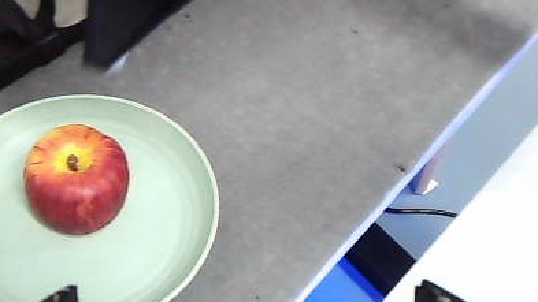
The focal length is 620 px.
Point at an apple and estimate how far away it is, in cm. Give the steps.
Location: (75, 164)
Endpoints: (75, 125), (75, 234)
Apparent size = 234 - 125 = 109 px
Physical size ≈ 7.5 cm
Distance from the camera = focal length × physical size / apparent size = 620 × 7.5 / 109 = 42.7 cm
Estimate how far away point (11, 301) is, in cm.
42.3
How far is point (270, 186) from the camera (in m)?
0.504
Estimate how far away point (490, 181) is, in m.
0.534
